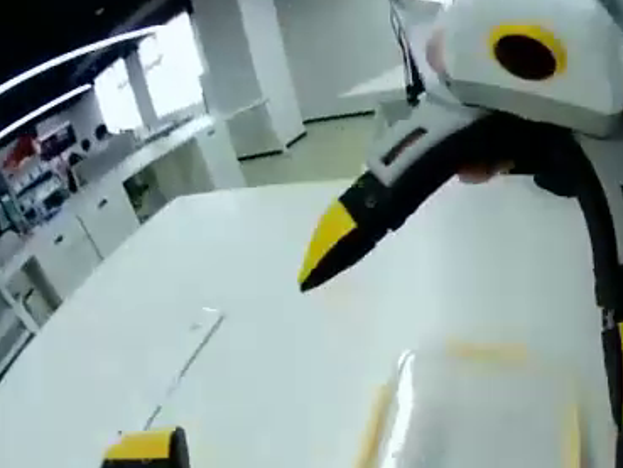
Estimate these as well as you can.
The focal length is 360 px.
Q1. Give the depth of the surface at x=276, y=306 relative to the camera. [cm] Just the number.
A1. 49

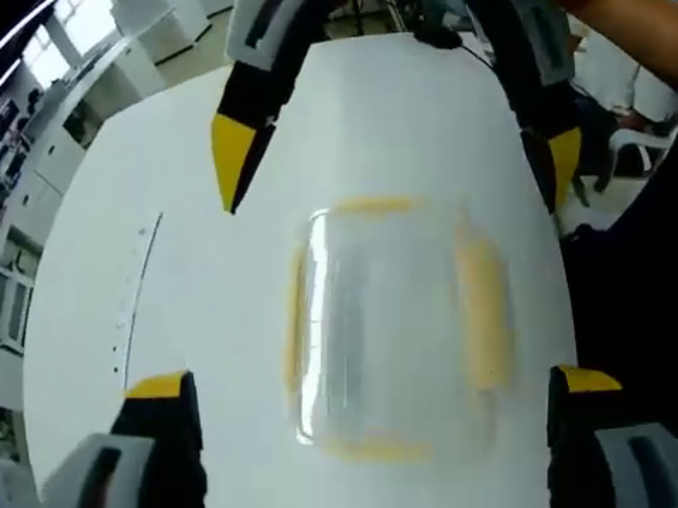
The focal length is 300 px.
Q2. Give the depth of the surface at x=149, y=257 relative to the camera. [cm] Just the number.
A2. 40

